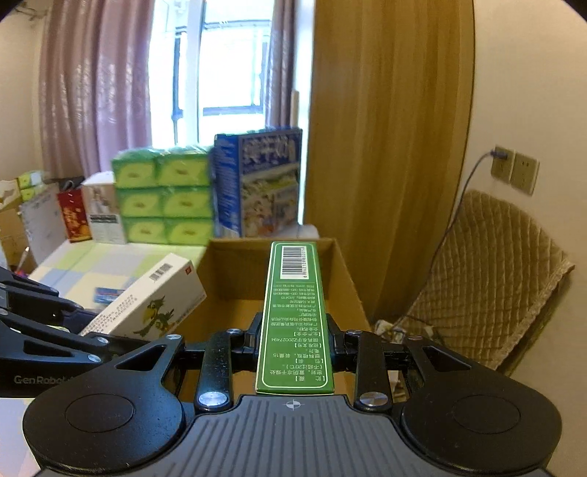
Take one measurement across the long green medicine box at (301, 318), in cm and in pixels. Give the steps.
Real size ≈ 2.6 cm
Edge pixels: (262, 318), (326, 318)
Size in pixels = 326 − 262 = 64 px
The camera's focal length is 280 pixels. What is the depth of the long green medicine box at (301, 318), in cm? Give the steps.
Distance = focal length × real size ÷ size in pixels = 280 × 2.6 ÷ 64 = 11.4 cm
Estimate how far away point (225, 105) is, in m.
2.699
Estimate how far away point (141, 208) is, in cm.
61.2
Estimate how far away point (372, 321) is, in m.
1.020
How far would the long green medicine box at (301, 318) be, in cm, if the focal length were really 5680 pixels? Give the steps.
Distance = focal length × real size ÷ size in pixels = 5680 × 2.6 ÷ 64 = 230.8 cm
